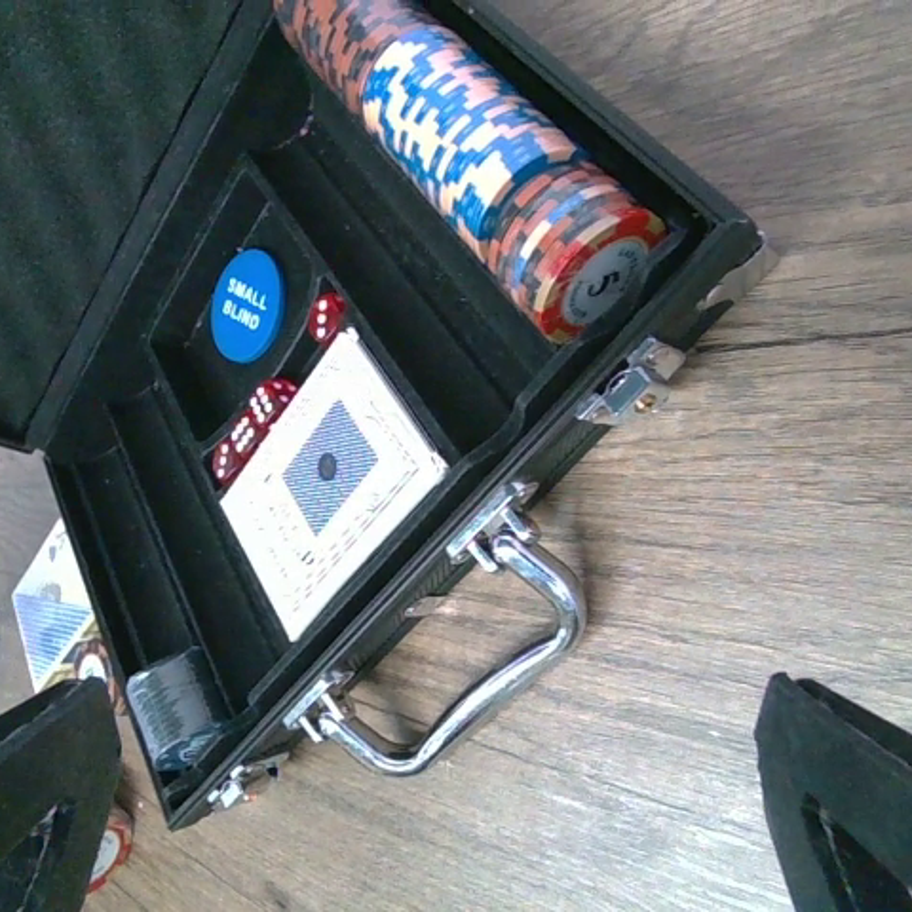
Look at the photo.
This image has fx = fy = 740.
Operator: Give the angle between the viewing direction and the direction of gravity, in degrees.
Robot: ~38 degrees.
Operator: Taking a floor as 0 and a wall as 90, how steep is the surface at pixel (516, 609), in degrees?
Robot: ~0 degrees.
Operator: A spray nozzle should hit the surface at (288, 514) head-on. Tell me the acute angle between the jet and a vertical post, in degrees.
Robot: ~1 degree.
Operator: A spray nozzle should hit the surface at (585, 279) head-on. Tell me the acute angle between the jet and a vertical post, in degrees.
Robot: ~82 degrees.
